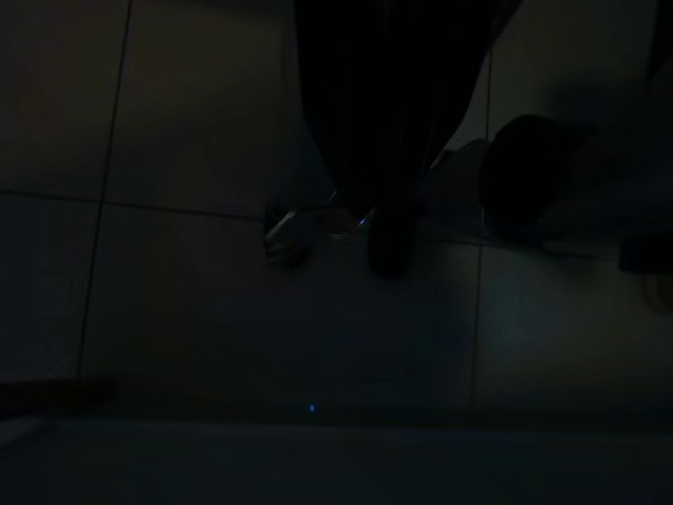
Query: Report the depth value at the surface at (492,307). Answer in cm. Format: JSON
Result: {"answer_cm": 66.6}
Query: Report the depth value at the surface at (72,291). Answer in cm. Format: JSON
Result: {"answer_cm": 56.5}
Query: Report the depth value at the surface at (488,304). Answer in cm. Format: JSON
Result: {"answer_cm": 66.5}
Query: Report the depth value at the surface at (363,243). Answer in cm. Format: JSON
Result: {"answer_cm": 62.9}
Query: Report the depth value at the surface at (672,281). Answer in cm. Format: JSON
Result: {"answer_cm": 73.5}
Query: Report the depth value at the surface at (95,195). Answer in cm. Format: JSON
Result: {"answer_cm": 57.6}
